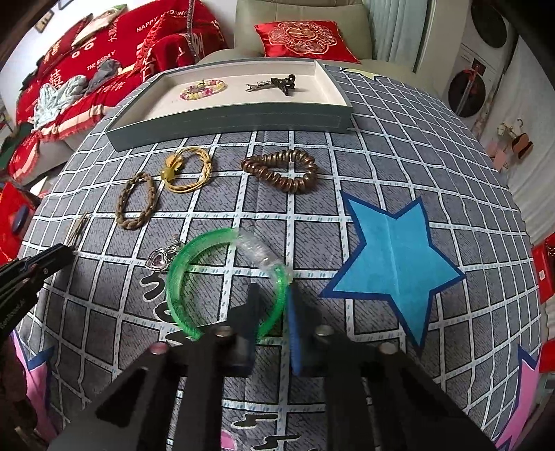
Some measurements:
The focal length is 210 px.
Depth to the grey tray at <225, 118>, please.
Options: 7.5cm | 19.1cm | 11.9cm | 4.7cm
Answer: 19.1cm
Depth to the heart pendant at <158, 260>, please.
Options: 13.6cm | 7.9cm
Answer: 13.6cm
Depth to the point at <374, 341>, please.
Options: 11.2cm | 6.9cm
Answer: 11.2cm
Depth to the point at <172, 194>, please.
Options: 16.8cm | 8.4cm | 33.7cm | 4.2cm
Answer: 16.8cm
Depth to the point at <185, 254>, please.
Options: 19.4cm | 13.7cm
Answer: 13.7cm
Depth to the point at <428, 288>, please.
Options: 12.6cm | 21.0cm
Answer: 12.6cm
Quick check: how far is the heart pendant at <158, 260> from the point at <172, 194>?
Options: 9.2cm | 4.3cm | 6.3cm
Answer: 6.3cm
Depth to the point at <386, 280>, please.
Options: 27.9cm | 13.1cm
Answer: 13.1cm
